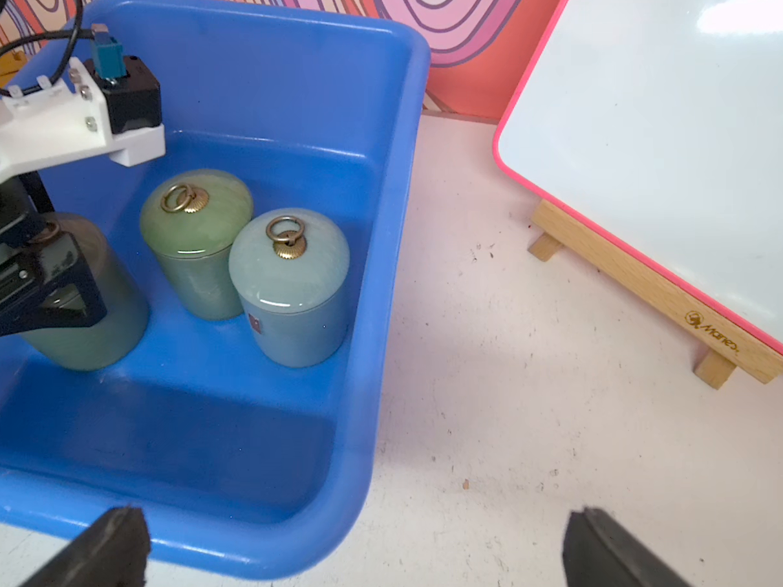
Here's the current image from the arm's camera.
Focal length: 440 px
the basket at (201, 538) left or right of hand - Left
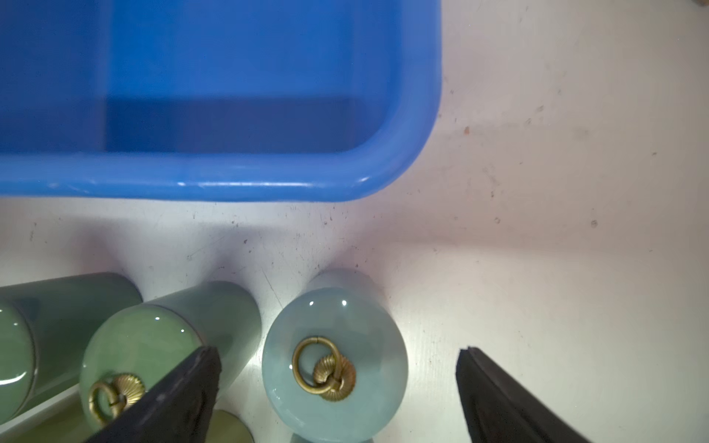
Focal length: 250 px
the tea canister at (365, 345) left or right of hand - Right
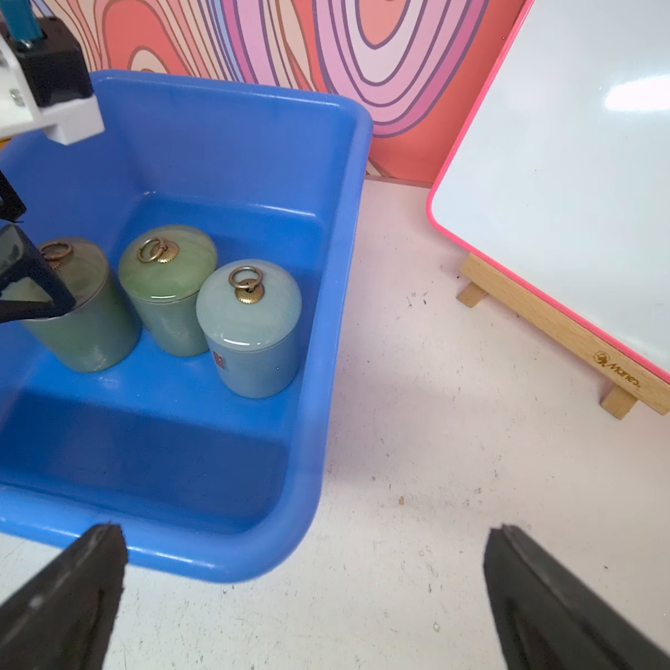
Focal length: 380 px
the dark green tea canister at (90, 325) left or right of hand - Left
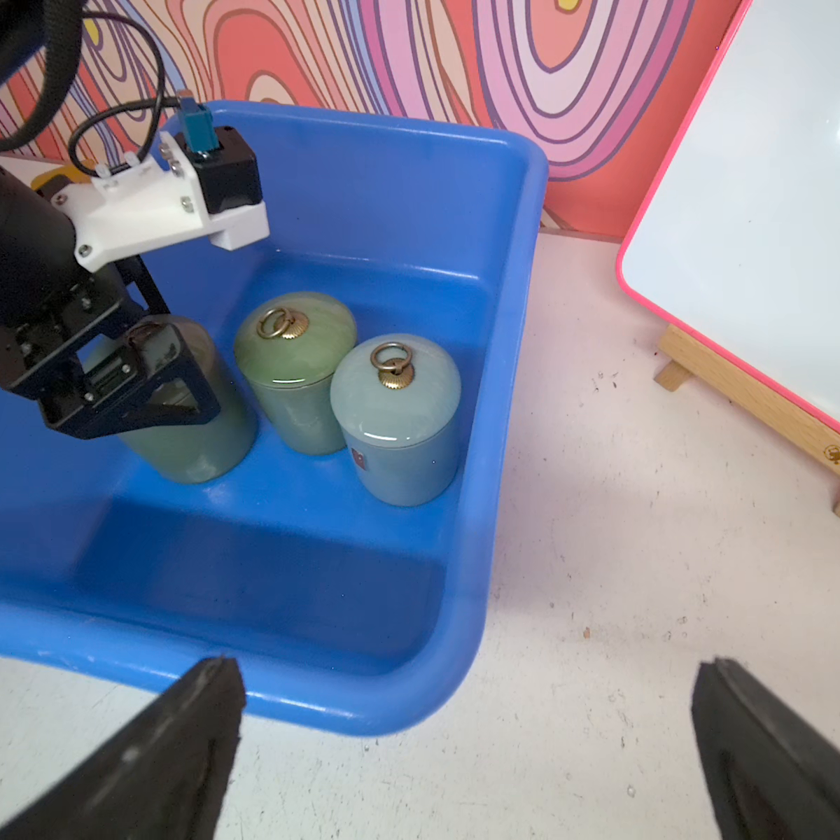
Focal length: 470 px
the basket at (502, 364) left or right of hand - Right
